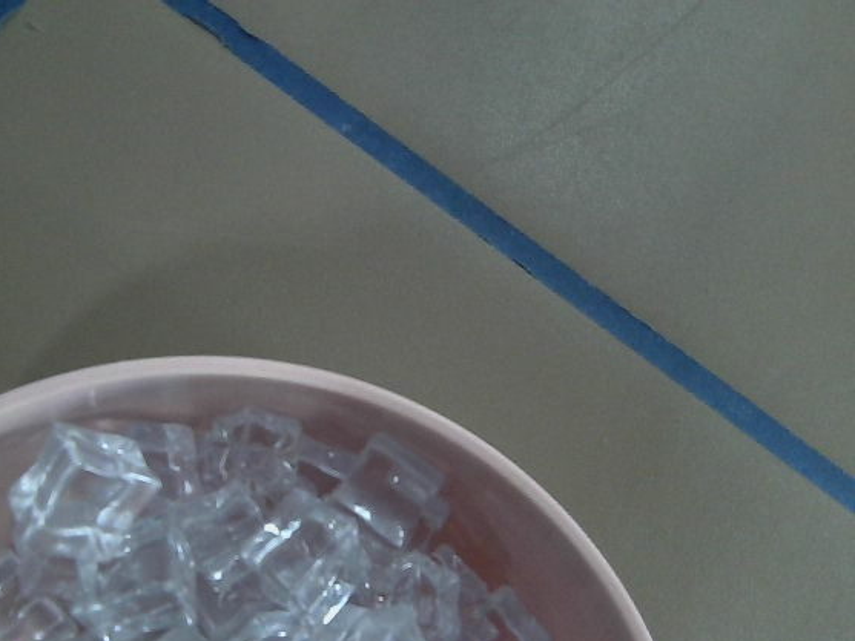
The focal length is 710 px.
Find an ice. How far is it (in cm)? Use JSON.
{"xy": [79, 499], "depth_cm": 16.6}
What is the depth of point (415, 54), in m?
0.245
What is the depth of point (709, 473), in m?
0.250
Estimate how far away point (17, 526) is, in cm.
16.5
